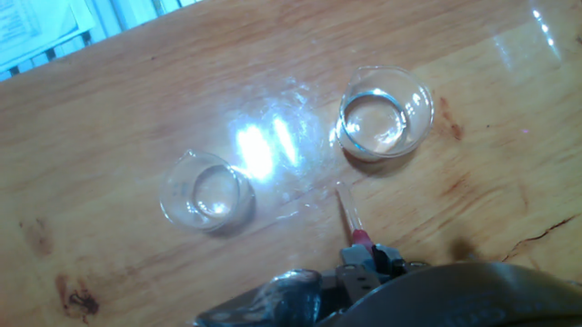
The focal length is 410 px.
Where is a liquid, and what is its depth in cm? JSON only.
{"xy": [375, 123], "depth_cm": 45.1}
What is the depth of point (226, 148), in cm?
45.7
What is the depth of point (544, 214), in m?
0.446
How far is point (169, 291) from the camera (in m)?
0.449
